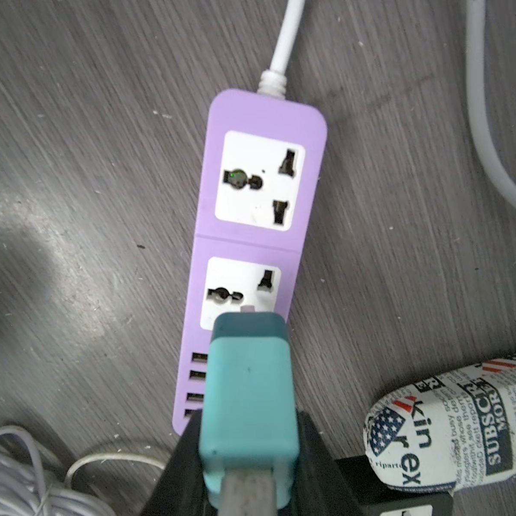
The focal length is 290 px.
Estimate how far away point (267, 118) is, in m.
0.113
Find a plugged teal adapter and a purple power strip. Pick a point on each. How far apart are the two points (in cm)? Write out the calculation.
Plugged teal adapter: at (249, 437), depth ≈ 7.9 cm
Purple power strip: at (246, 113), depth ≈ 11.2 cm
Gap in the image plane ≈ 9.8 cm
Depth gap = 11.2 - 7.9 = 3.3 cm
Straight-line distance = √(gap in the image plane² + depth gap²) = √(9.8² + 3.3²) = 10.3 cm
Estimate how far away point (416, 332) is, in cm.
17.9
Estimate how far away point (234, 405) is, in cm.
8.4
